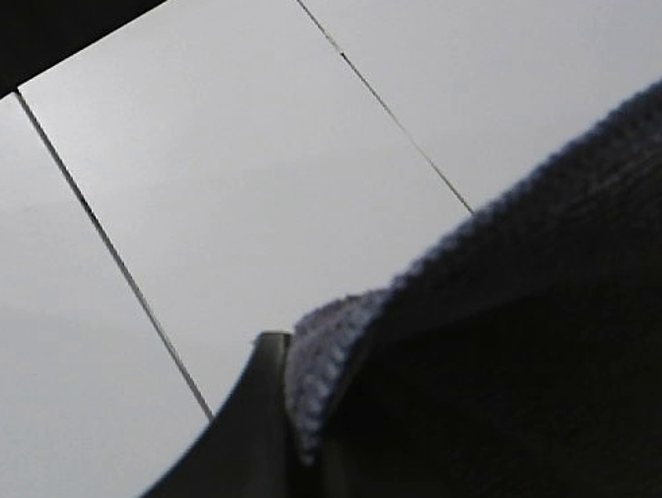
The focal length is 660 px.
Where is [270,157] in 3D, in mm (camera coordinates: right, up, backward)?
(-78, 118, -848)

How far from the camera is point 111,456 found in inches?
29.92

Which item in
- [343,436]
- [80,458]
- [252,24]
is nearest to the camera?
[343,436]

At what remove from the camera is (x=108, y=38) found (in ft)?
2.971

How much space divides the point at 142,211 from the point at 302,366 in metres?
0.769

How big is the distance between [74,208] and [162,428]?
298 millimetres

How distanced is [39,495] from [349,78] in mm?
624

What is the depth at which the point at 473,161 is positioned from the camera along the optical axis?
84.5 centimetres

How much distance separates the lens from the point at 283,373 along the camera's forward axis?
0.100 m

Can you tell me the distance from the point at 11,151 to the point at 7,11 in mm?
2105

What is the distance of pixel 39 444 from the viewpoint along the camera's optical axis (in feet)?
2.511

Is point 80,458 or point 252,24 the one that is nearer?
point 80,458

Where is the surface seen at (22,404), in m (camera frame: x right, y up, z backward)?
(-0.360, -0.180, -0.777)

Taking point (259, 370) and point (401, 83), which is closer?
point (259, 370)

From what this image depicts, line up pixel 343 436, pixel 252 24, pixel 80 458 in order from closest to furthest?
pixel 343 436 → pixel 80 458 → pixel 252 24

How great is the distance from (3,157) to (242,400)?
0.887 metres

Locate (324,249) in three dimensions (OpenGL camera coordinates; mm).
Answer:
(-8, 0, -818)

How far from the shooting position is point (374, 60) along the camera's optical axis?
34.75 inches

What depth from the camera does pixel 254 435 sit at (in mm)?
84

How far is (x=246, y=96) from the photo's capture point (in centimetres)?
87.2

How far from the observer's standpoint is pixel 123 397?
2.544 feet

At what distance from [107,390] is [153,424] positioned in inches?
2.68
